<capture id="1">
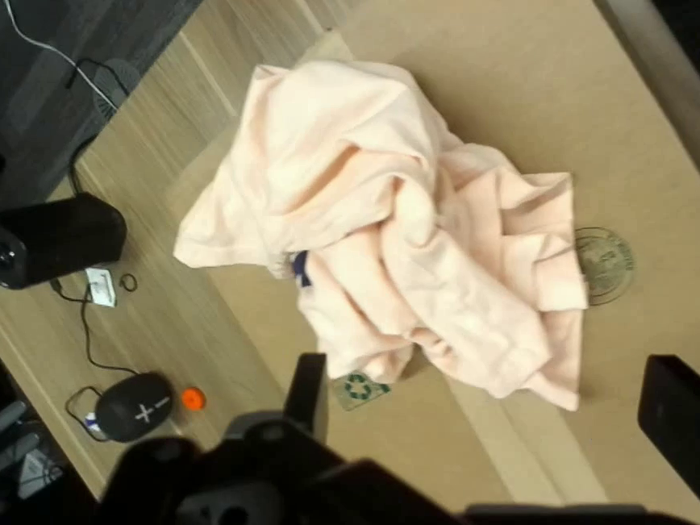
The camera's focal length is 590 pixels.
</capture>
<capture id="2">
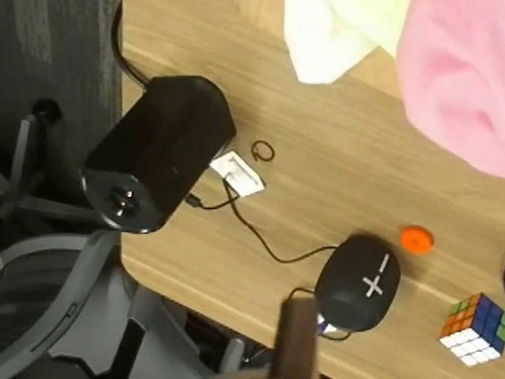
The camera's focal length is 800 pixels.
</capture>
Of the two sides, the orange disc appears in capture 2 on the right.
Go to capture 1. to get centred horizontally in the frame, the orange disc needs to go right.
